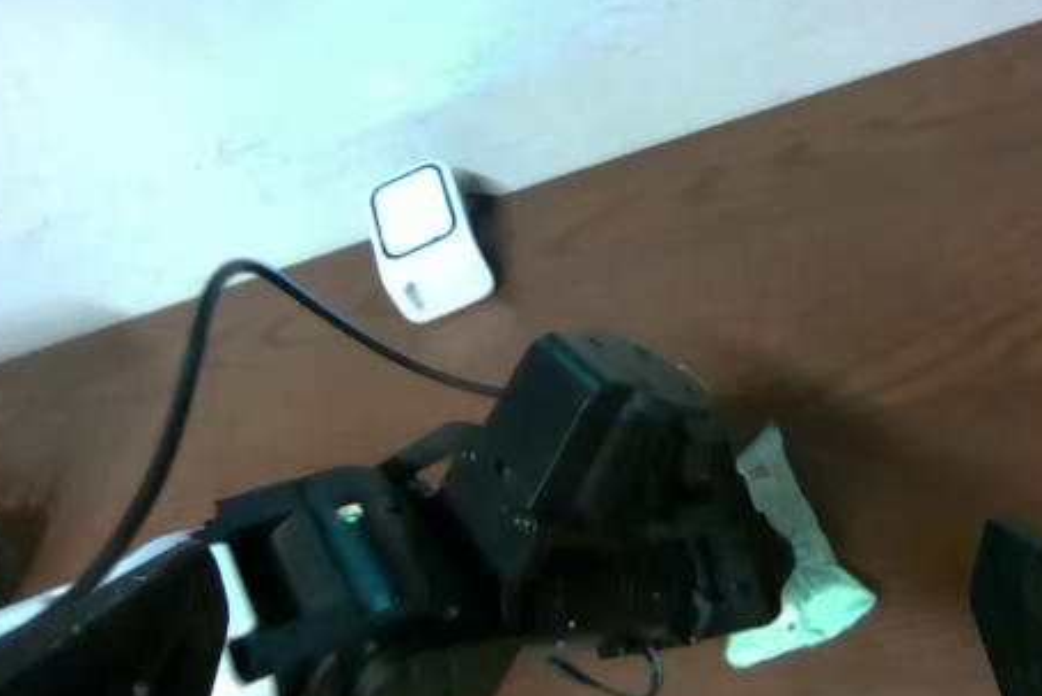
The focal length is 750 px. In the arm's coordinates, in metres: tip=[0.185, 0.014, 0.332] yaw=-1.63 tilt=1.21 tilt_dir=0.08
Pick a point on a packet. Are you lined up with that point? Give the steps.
Packet: pixel (802, 580)
Spot straight below the gripper: below the picture
Error right in the picture ≈ 0.011 m
Error up in the picture ≈ 0.131 m
Picture right, in the arm's axes = (cos(yaw), sin(yaw)) = (cos(-1.63), sin(-1.63)) = (-0.059, -0.998)
Picture up, in the arm's axes = (-sin(yaw), cos(yaw)) = (0.998, -0.059)
Move = error right × picture right + error up × picture up = 0.011 × (-0.059, -0.998) + 0.131 × (0.998, -0.059) = (0.130, -0.019) m
Target = tip + move = (0.185, 0.014) + (0.130, -0.019) = (0.315, -0.005) m
Distance to move = √(0.130² + (-0.019)²) = 0.131 m
Lined up (within 0.02 m)? 0.131 ≥ 0.02, so no
